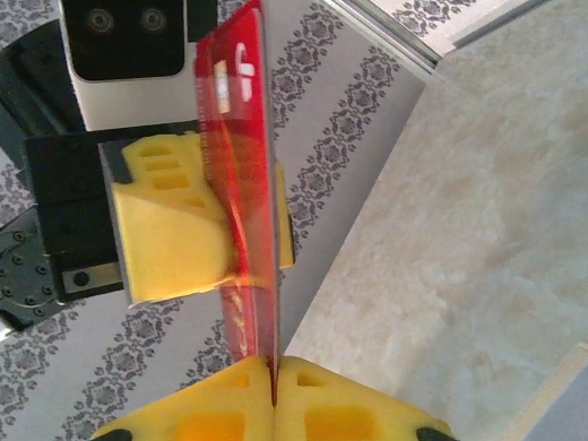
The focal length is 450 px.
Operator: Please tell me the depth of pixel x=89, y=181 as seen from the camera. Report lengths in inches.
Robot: approximately 6 inches
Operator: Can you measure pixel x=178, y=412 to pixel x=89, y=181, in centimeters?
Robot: approximately 12 centimeters
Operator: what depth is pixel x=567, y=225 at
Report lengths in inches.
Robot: approximately 14 inches
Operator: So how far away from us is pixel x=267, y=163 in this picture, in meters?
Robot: approximately 0.08 meters
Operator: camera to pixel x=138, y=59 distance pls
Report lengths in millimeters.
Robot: approximately 162 millimeters
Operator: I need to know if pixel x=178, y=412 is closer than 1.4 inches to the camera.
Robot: no
